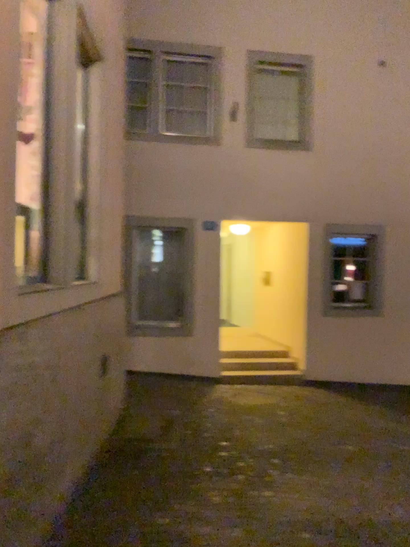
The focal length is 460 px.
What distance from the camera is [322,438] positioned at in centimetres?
470

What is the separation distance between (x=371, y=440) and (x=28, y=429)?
379 centimetres

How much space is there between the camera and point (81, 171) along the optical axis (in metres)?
3.95

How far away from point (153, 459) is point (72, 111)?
9.55 feet

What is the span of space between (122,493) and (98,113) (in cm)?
334

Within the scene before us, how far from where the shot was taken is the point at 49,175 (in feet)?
10.0

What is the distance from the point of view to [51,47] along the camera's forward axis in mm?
3141

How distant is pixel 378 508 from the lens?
3.25 meters

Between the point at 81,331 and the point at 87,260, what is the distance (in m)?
0.72

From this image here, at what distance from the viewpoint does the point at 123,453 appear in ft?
13.1

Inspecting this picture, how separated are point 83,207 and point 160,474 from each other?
2281mm

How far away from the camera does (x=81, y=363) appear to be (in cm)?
343

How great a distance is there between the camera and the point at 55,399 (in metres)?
2.69

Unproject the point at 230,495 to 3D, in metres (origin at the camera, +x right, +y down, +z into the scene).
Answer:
(0.19, 1.64, 3.28)

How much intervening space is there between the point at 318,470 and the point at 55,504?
2218 mm

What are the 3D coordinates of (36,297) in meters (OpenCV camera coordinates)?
(-0.91, 0.16, 2.46)

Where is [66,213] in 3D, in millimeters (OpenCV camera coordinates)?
(-1004, -392, 3324)

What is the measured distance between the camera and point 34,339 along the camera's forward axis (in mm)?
2365
